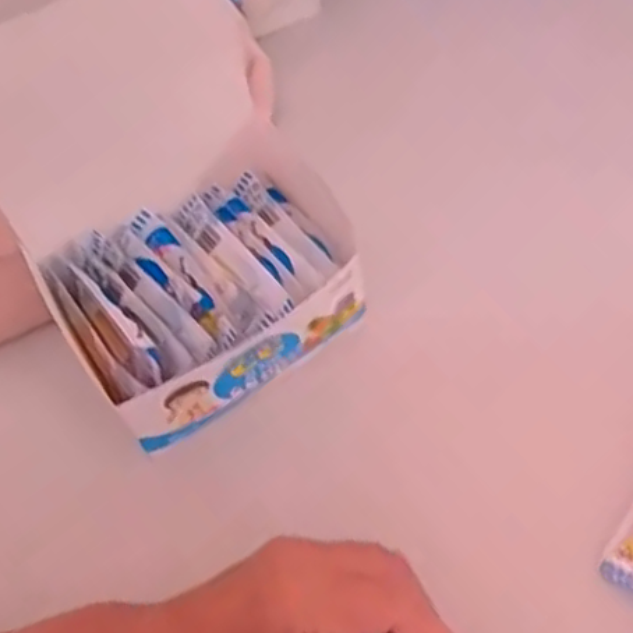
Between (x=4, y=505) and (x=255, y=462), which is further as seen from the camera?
(x=255, y=462)

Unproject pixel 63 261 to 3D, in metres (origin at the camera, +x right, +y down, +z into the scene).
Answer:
(-0.136, -0.030, 0.450)

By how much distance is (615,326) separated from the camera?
609 millimetres

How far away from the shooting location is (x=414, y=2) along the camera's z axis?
67.9cm

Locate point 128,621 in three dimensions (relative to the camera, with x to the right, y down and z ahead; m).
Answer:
(-0.077, 0.126, 0.355)

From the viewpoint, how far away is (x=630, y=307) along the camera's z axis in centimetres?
60.8

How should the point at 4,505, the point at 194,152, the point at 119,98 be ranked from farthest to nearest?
the point at 4,505 > the point at 194,152 > the point at 119,98

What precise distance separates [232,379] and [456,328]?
265 mm

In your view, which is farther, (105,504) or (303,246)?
(105,504)

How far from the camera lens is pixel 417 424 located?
0.635m

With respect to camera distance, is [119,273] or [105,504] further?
[105,504]

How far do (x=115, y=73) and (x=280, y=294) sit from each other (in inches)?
5.48

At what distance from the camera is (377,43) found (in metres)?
0.683

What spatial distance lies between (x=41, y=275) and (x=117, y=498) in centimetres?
22.4

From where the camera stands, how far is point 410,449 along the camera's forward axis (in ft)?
2.077

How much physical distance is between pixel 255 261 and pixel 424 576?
0.974 ft

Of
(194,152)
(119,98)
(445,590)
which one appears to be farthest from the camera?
(445,590)

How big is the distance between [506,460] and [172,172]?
0.328m

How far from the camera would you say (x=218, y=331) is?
422 millimetres

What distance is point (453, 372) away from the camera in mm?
636

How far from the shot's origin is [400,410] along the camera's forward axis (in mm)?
637

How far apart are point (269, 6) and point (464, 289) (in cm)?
25.7

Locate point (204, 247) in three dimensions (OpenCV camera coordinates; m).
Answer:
(-0.062, -0.039, 0.462)
